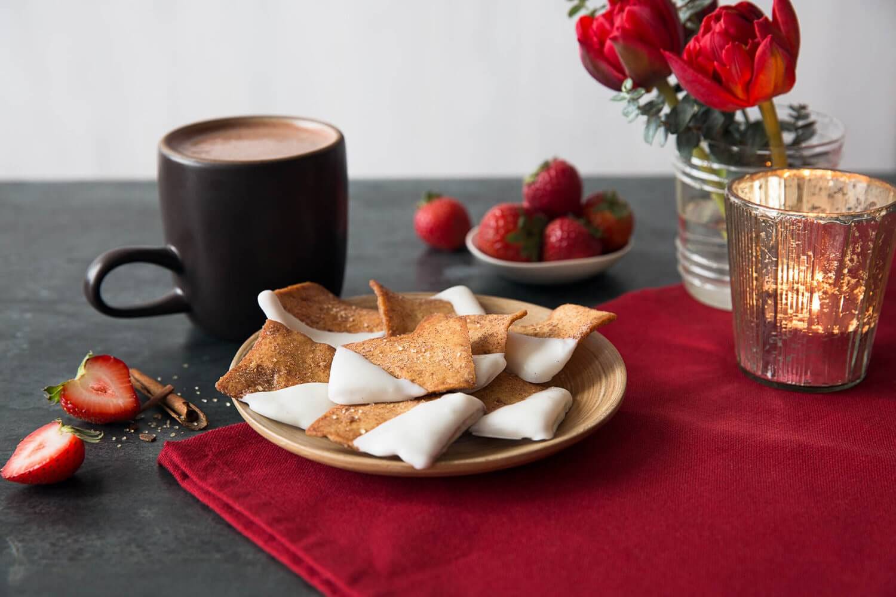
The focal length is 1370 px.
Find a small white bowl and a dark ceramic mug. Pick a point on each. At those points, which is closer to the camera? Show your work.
Small white bowl: at (546, 267), depth ≈ 73.2 cm
Dark ceramic mug: at (240, 229), depth ≈ 65.3 cm
Depths: 65.3 < 73.2
Answer: dark ceramic mug
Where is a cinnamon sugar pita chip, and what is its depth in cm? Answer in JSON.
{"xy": [426, 354], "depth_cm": 56.9}
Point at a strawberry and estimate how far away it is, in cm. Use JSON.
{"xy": [98, 391], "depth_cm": 59.6}
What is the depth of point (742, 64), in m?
0.609
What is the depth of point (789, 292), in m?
0.604
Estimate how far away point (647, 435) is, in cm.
57.7
